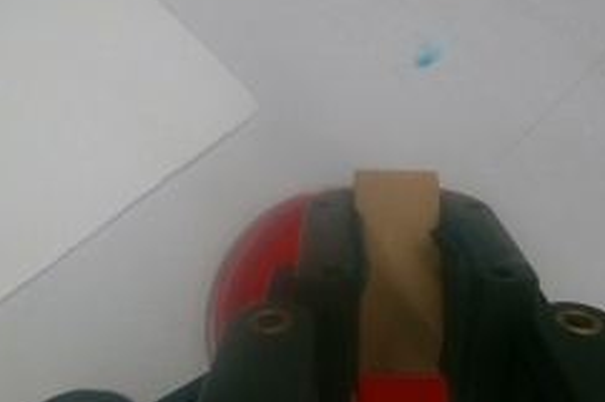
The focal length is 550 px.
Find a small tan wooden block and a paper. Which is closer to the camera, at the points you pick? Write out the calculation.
Small tan wooden block: pixel (397, 194), depth ≈ 10.8 cm
Paper: pixel (3, 129), depth ≈ 17.5 cm
Compare the depths: 10.8 < 17.5
Closer to the camera: small tan wooden block
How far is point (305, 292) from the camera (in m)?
0.080
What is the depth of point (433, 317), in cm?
9.5
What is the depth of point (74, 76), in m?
0.186
